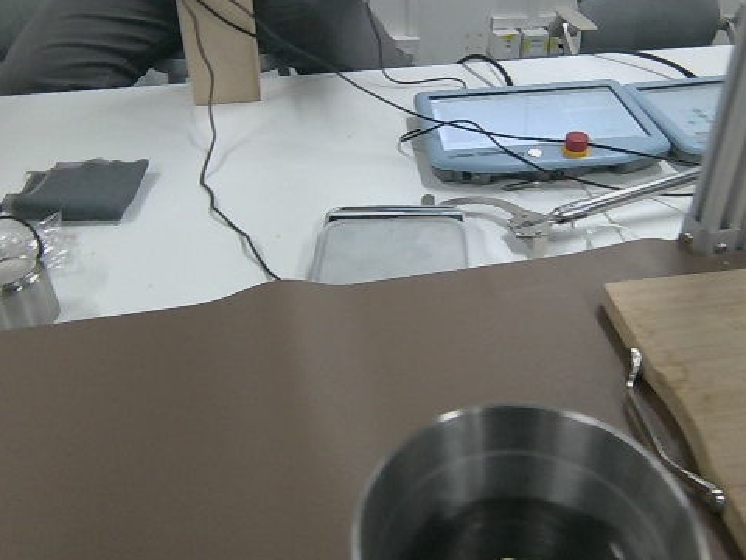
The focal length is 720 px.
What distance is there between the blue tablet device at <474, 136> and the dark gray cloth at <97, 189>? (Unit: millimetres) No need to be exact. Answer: 438
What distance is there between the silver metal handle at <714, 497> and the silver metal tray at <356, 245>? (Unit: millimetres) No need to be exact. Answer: 405
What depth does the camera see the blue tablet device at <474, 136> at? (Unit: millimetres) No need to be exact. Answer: 894
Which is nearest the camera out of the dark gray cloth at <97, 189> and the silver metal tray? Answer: silver metal tray
